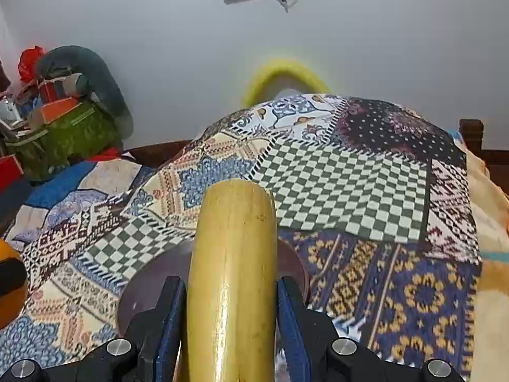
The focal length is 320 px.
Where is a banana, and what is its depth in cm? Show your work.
Pixel: (232, 306)
Endpoints: (186, 322), (276, 327)
Span in pixels = √((276 - 186)² + (327 - 322)²) = 90 px
Actual span ≈ 2.9 cm
Distance from the camera = focal length × actual span / span in pixels = 320 × 2.9 / 90 = 10.3 cm
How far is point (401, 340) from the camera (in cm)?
21.7
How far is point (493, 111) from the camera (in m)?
1.05
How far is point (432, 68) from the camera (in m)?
1.07
